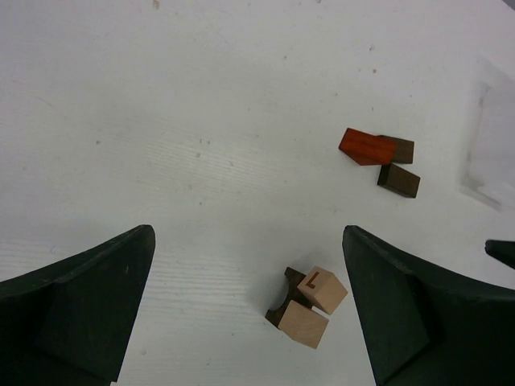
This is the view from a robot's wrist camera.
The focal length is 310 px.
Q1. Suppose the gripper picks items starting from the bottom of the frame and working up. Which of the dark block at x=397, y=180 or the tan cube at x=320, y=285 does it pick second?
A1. The dark block

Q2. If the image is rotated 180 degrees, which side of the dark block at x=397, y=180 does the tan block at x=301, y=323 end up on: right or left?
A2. Right

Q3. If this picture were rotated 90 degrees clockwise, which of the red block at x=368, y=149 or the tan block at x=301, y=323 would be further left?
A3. The tan block

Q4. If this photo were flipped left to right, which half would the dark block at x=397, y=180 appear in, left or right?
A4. Left

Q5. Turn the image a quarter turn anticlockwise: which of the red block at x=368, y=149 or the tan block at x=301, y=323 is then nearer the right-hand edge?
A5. The tan block

